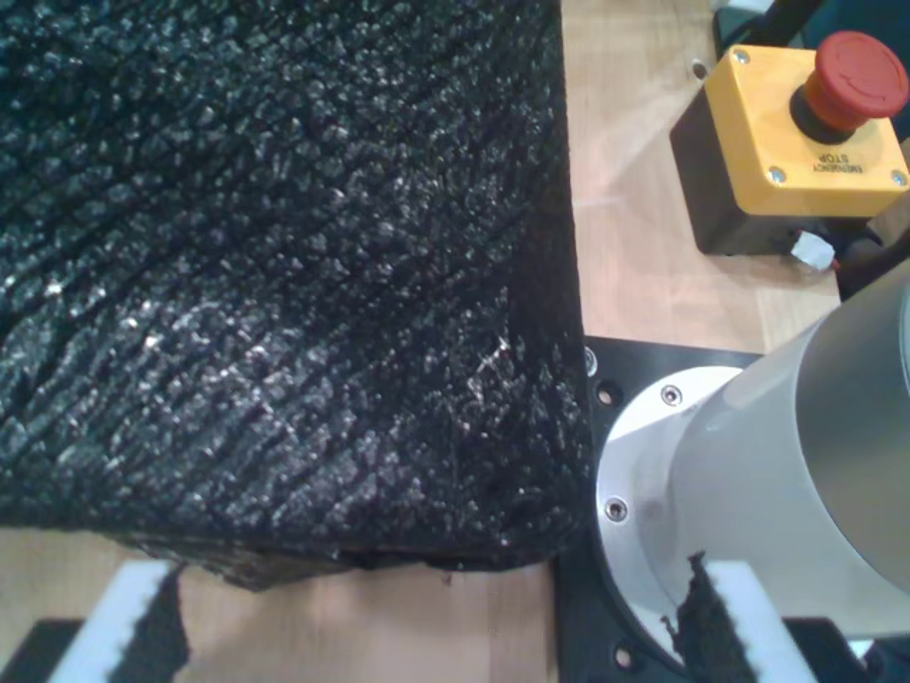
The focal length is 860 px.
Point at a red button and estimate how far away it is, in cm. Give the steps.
Position in the image: (858, 84)
Edges: (838, 33), (868, 118)
Size in pixels = sqrt((868 - 838)^2 + (118 - 33)^2) = 90 px
True size ≈ 3.4 cm
Distance from the camera = focal length * true size / size in pixels = 860 * 3.4 / 90 = 32.5 cm
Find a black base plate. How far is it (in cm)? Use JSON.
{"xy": [595, 625], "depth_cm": 31.2}
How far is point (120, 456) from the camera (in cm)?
21.0
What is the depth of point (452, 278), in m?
0.251
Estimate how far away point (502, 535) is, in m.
0.225
